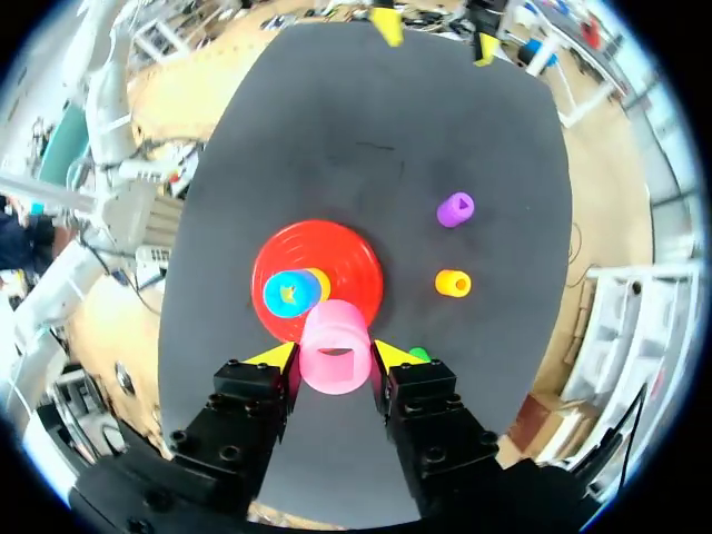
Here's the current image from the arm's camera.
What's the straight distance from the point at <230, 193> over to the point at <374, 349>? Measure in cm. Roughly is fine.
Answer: Approximately 33cm
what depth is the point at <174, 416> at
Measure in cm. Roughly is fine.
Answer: Approximately 34cm
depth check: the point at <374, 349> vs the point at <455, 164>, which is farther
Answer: The point at <455, 164>
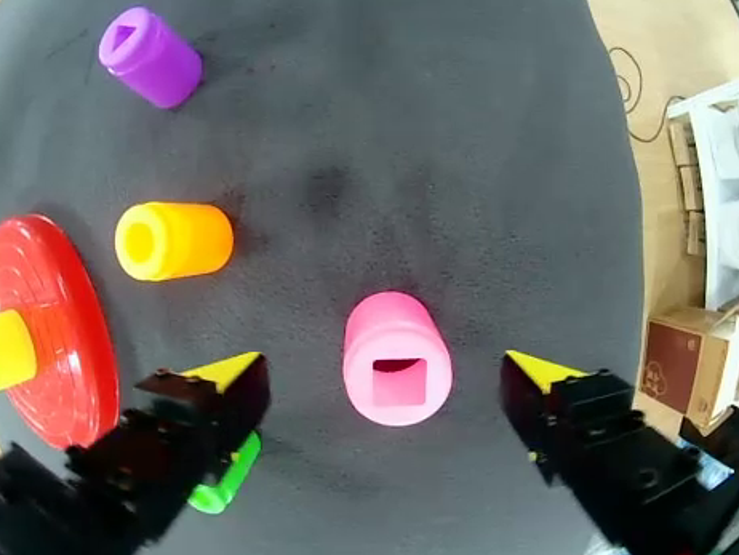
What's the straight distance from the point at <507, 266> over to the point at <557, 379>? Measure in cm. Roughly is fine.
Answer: Approximately 8cm
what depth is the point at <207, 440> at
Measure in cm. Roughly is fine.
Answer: Approximately 7cm
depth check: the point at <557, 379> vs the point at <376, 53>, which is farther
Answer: The point at <376, 53>
